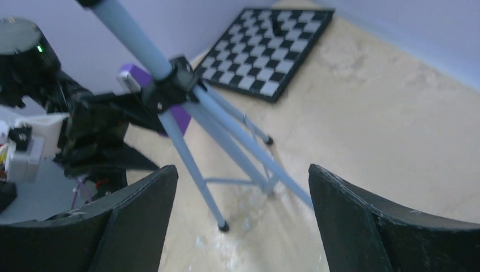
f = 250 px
**Question:** Someone who gets it right says the tripod leg located at (167, 119) is on which side of the gripper in the camera view, right or left?
[A] right
[B] left
**Answer:** [B]

**Question:** Seen from the camera, to align the gripper with the tripod leg located at (167, 119), should I move the gripper right or left?
[A] right
[B] left
**Answer:** [B]

